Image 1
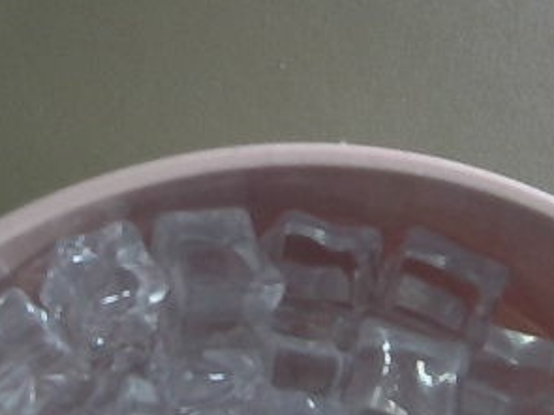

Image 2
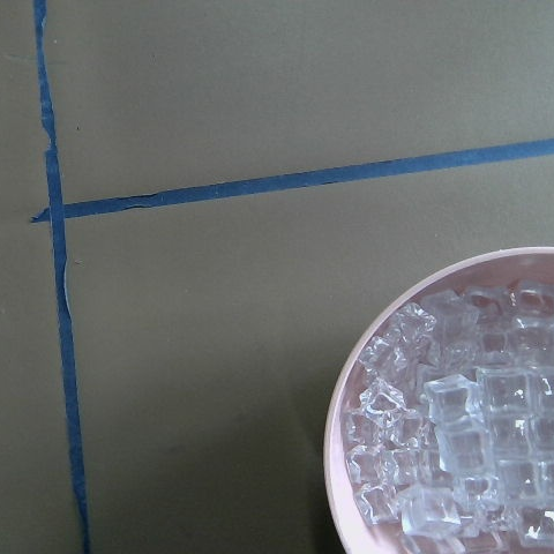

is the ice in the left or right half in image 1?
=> right
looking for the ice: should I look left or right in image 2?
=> right
